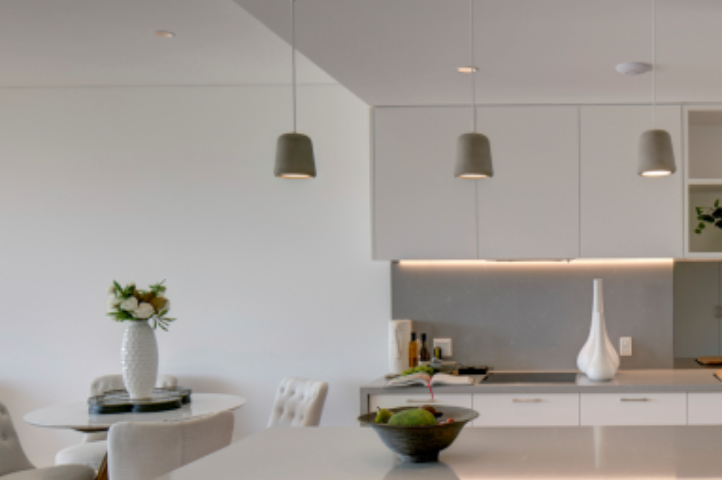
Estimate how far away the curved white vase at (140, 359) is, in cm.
369.3
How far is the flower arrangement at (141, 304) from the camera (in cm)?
365.8
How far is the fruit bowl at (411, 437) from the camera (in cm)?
211.5
